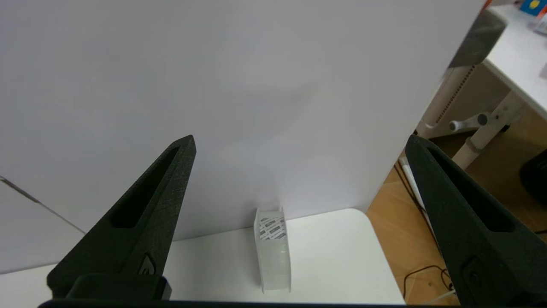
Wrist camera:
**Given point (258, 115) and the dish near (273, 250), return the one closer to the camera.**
Should be point (258, 115).

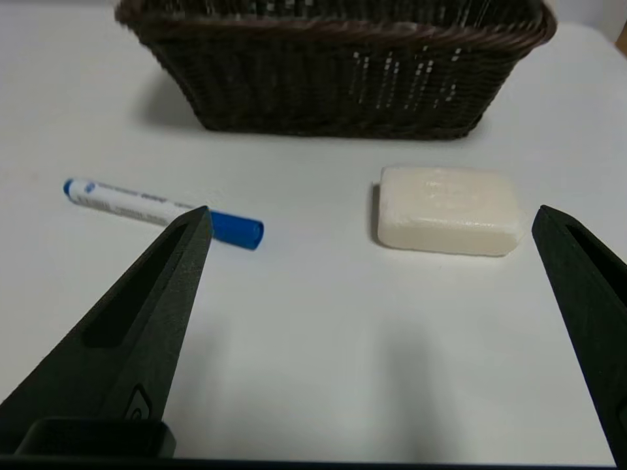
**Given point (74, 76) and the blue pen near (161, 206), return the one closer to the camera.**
Should be the blue pen near (161, 206).

